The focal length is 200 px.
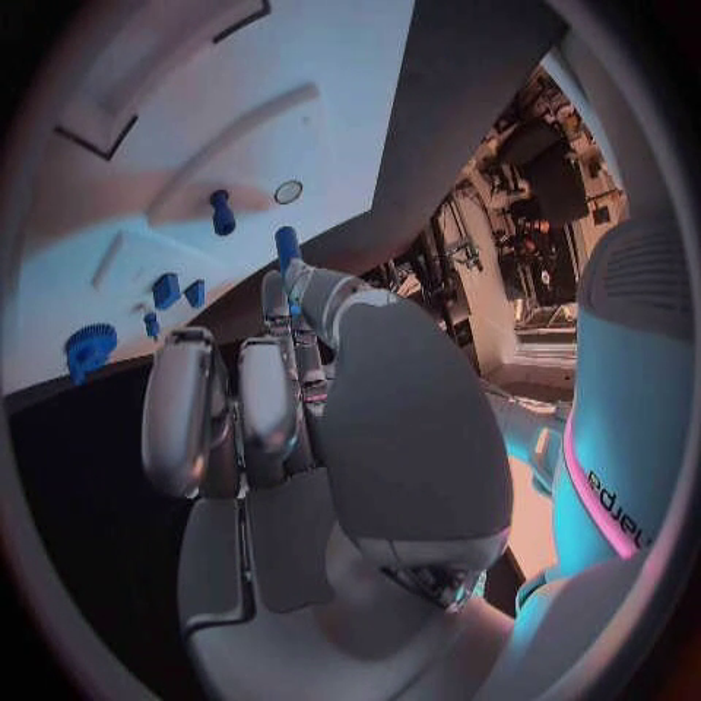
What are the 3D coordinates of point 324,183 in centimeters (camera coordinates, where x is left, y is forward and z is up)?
(1.6, 13.8, 10.9)

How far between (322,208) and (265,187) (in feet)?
0.25

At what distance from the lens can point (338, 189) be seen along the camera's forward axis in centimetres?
15.6

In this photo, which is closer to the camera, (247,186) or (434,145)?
(247,186)

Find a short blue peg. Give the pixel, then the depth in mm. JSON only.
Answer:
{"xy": [221, 212], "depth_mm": 90}

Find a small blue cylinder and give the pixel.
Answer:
(288,246)

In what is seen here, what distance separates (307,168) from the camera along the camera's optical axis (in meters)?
0.11

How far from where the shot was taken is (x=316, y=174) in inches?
4.86

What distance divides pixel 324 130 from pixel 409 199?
20.2cm

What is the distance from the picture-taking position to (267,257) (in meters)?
0.21

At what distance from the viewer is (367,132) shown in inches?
4.13

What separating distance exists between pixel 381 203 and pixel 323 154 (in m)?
0.15

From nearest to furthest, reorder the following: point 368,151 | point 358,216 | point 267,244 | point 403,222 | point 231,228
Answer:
point 231,228 → point 368,151 → point 267,244 → point 358,216 → point 403,222

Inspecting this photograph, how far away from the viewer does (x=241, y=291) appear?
0.26m

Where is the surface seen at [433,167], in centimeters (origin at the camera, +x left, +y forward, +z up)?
(-10.4, 18.0, 17.3)

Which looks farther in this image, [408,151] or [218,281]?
[218,281]

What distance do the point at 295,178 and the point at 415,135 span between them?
0.11 m

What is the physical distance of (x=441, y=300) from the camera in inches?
22.15

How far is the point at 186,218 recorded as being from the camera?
89 mm
